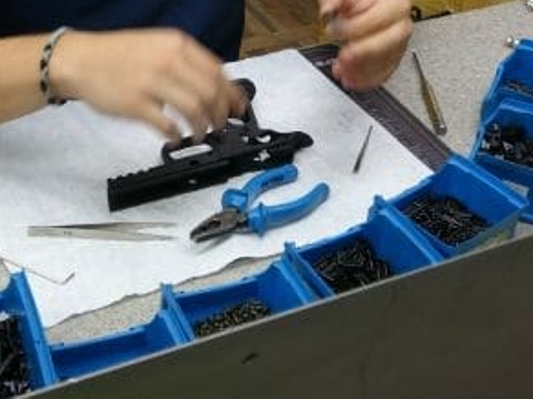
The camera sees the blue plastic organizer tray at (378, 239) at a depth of 1.5 metres.
